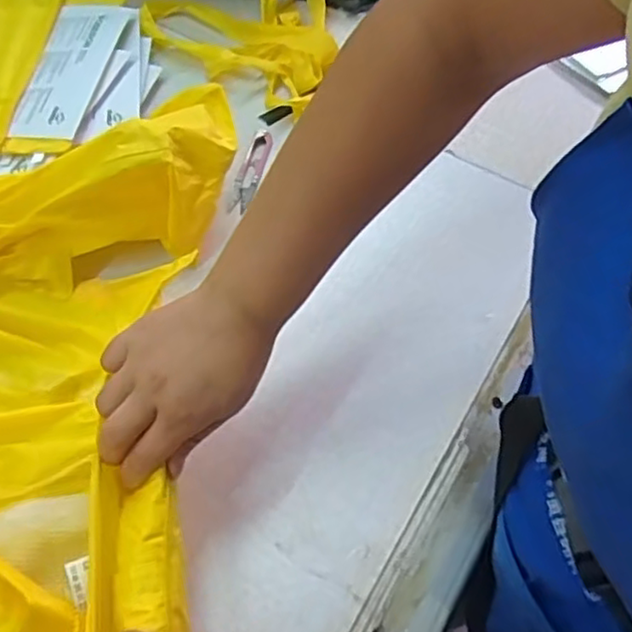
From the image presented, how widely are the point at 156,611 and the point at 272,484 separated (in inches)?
5.17

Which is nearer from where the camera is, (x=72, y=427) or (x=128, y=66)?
(x=72, y=427)

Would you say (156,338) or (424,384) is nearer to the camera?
(156,338)

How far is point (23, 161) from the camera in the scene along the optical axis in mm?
608

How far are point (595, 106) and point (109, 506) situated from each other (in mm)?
576

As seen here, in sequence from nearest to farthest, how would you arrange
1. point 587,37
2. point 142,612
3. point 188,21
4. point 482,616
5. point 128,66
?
1. point 587,37
2. point 142,612
3. point 482,616
4. point 128,66
5. point 188,21

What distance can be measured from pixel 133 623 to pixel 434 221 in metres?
0.423

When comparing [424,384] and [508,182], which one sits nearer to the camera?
[424,384]

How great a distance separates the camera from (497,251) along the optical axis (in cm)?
63.5

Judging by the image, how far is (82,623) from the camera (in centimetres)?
39.9

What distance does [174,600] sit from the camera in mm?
399

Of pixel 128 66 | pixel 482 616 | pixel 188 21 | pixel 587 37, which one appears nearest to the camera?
pixel 587 37

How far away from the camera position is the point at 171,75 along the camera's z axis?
2.359 feet

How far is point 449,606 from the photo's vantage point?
0.464 m

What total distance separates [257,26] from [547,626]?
65.3 centimetres

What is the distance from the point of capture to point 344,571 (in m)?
0.473

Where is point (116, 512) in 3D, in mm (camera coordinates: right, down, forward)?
(-127, 122, 427)

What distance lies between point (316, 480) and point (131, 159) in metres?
0.280

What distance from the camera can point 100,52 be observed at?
0.681m

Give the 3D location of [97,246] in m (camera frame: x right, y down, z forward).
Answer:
(-0.186, -0.060, 0.550)

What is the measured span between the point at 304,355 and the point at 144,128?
0.228 m

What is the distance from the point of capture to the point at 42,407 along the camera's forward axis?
479mm

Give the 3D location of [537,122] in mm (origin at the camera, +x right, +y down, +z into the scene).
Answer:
(221, -198, 680)
